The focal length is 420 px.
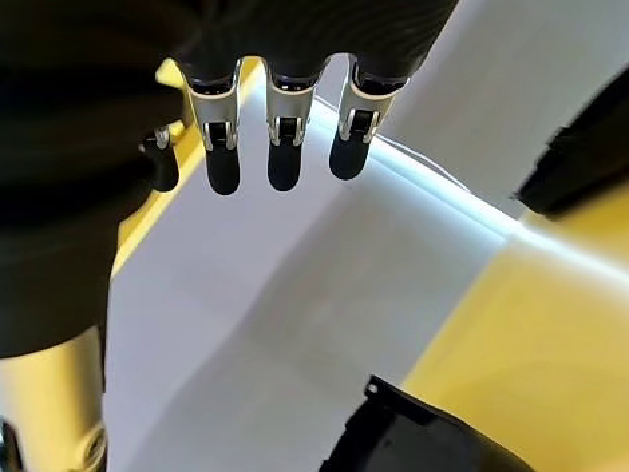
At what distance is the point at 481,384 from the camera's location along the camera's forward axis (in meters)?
0.29

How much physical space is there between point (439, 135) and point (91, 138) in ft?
2.76

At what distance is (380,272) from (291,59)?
706 mm

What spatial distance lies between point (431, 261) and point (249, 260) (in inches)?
12.88

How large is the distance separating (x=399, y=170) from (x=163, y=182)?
0.68 m

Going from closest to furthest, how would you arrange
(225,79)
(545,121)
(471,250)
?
(225,79) → (471,250) → (545,121)

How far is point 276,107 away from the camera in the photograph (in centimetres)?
15.5

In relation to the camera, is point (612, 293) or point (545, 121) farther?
point (545, 121)

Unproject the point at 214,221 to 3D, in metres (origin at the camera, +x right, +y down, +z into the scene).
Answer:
(-0.191, -0.028, 0.794)

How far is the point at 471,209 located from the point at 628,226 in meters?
0.55

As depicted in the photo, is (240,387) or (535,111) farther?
(535,111)

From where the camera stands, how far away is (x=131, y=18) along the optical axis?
0.163ft

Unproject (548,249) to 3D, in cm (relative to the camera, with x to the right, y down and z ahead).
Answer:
(18.1, 1.2, 35.4)

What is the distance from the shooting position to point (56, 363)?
6.1cm

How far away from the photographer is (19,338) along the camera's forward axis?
5.7 cm

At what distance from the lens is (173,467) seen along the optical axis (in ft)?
2.26

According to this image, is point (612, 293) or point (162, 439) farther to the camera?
point (162, 439)

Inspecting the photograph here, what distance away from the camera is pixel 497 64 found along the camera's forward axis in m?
0.87

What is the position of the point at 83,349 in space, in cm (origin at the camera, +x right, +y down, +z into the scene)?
(-3.7, 1.8, 6.4)

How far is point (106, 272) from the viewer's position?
0.06m

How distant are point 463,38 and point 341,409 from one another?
73.4 cm

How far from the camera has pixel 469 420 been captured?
272 millimetres

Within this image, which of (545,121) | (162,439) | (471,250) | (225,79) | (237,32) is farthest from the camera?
(545,121)
